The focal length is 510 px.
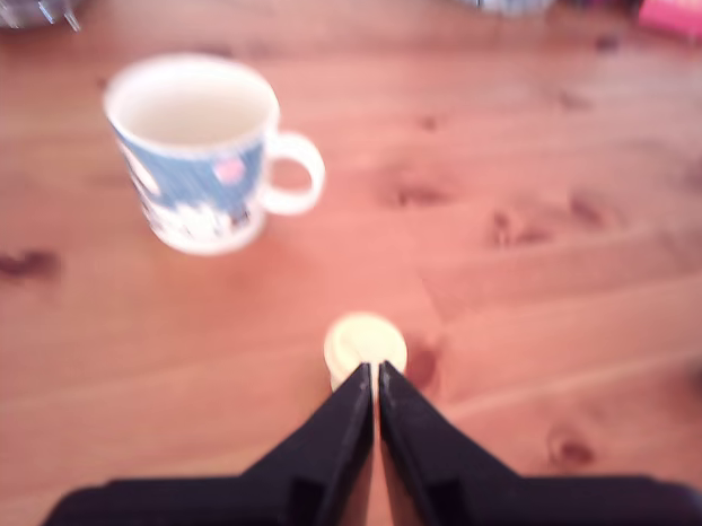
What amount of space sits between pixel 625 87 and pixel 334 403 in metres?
0.513

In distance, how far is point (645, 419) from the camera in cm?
26.9

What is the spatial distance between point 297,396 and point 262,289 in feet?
0.223

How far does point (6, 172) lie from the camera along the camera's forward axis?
0.321m

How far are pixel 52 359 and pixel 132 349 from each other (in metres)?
0.036

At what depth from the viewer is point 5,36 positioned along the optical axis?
0.416 m

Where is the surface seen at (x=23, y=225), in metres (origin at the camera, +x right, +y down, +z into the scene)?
(-0.189, -0.022, 0.296)

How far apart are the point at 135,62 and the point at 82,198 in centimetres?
15.7

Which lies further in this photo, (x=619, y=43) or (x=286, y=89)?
(x=619, y=43)

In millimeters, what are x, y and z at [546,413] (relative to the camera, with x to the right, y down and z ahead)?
(101, 78, 264)

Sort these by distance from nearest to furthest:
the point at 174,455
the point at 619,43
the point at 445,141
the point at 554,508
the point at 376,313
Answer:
the point at 554,508 < the point at 174,455 < the point at 376,313 < the point at 445,141 < the point at 619,43

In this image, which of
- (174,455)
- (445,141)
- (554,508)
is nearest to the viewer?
(554,508)

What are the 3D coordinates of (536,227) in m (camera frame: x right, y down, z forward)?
(0.128, -0.025, 0.352)

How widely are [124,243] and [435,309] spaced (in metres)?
0.185

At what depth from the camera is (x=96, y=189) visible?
32.2 centimetres

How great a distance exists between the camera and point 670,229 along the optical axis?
36.9 centimetres

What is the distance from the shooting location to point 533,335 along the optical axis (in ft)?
0.964

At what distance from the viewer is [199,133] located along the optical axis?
310mm

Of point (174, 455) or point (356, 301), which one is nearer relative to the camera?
point (174, 455)

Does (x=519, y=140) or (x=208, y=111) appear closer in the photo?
(x=208, y=111)

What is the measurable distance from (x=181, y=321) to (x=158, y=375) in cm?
3.2

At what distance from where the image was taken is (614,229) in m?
0.361

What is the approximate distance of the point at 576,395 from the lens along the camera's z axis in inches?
10.74
